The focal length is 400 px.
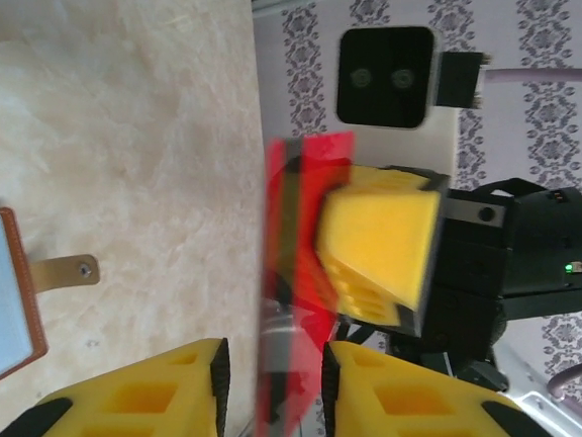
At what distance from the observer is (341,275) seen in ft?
0.36

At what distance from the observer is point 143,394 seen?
71mm

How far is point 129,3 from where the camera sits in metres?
0.39

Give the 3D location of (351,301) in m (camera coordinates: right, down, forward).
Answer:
(0.019, 0.026, 0.127)

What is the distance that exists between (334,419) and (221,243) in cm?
47.3

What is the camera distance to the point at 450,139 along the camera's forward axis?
16.9cm

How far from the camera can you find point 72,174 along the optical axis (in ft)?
1.02

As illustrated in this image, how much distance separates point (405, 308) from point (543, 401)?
249 mm

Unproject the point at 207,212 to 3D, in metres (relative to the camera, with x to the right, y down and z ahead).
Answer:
(-0.109, -0.007, 0.516)

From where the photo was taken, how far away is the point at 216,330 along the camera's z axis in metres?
0.51

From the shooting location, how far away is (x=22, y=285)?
25.2 cm

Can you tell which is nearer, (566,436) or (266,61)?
(566,436)

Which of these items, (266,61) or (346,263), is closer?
(346,263)

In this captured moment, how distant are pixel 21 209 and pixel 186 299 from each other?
22.3cm

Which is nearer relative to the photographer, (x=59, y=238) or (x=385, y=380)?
(x=385, y=380)

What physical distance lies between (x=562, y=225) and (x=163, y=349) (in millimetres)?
360

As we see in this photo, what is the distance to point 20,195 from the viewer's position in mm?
266

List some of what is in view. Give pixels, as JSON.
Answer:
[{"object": "red credit card", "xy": [305, 221]}]
